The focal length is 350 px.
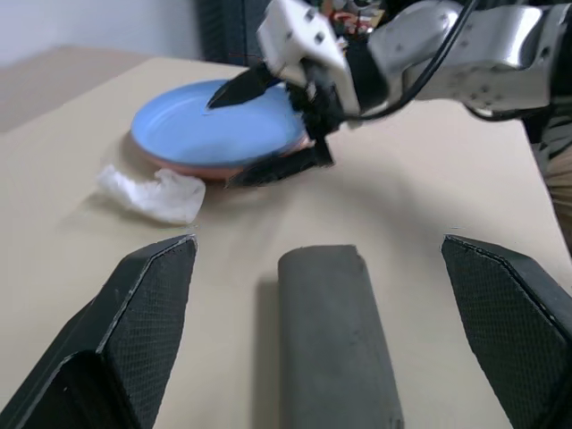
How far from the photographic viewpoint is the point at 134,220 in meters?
0.30

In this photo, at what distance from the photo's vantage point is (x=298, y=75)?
235 mm

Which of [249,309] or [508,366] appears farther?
[249,309]

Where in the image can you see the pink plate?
(215, 171)

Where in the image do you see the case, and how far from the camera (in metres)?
(331, 340), 0.185 metres

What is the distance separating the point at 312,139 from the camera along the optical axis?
0.920 ft

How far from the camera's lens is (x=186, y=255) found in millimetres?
93

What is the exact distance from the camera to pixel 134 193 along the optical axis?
0.968ft

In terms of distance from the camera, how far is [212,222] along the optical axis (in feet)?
0.98

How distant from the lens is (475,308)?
0.09 metres

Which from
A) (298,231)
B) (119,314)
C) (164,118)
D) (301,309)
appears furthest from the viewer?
(164,118)

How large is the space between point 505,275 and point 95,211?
31.8 centimetres

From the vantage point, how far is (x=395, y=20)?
0.832 feet

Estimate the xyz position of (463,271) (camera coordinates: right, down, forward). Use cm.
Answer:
(4.6, 1.5, 9.1)

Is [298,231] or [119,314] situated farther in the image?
[298,231]

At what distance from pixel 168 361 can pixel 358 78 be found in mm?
236

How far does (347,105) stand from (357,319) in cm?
15.4

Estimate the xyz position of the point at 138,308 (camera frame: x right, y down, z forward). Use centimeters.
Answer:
(-2.8, 1.8, 6.7)

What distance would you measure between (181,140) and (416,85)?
0.25 m
